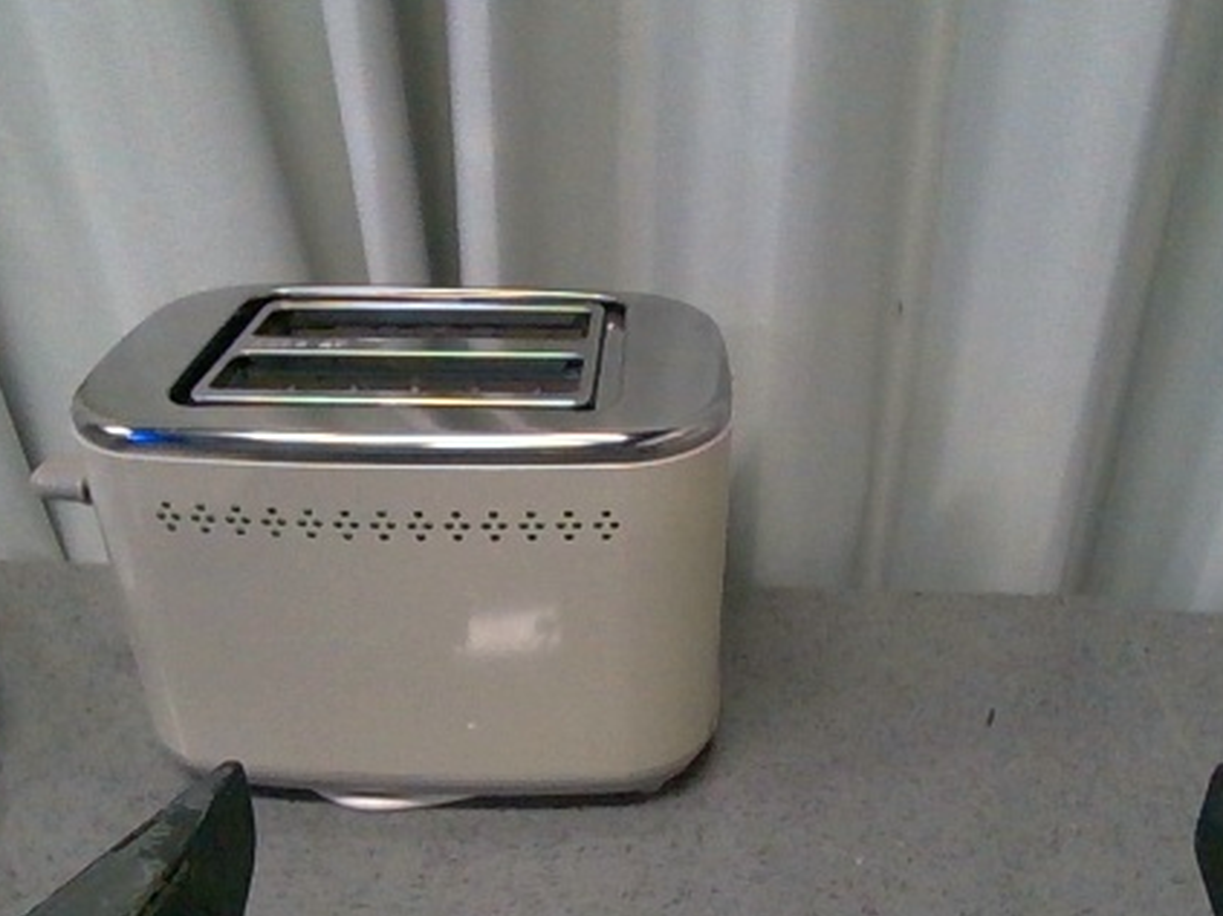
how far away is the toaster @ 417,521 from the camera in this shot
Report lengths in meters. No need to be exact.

0.41 m

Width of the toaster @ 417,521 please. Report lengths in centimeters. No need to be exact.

23 cm

